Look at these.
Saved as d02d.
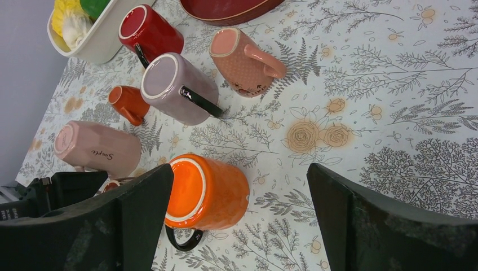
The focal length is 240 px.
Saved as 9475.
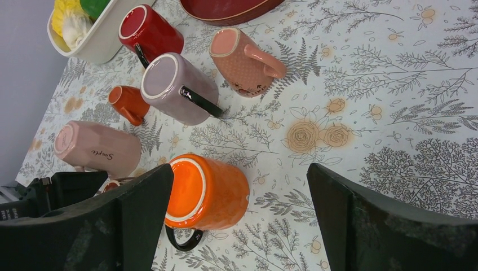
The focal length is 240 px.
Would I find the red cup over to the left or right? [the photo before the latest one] Left
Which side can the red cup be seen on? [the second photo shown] Left
